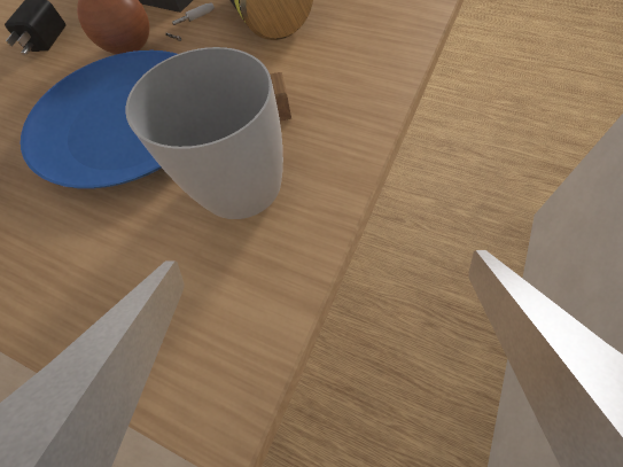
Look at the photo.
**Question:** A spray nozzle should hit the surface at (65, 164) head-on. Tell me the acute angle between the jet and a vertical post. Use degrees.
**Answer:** Approximately 19 degrees.

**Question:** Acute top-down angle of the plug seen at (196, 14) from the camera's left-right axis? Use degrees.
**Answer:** Approximately 36 degrees.

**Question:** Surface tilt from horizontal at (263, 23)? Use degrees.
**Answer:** Approximately 90 degrees.

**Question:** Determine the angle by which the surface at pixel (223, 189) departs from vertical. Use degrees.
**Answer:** Approximately 5 degrees.

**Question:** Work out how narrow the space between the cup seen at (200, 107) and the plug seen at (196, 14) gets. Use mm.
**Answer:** Approximately 199 millimetres.

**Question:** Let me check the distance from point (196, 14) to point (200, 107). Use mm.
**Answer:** Approximately 207 millimetres.

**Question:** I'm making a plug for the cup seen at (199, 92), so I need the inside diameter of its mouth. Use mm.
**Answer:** Approximately 80 millimetres.

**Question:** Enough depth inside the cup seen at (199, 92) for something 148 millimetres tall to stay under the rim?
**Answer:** No.

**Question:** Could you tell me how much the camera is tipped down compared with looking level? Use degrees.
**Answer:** Approximately 61 degrees.

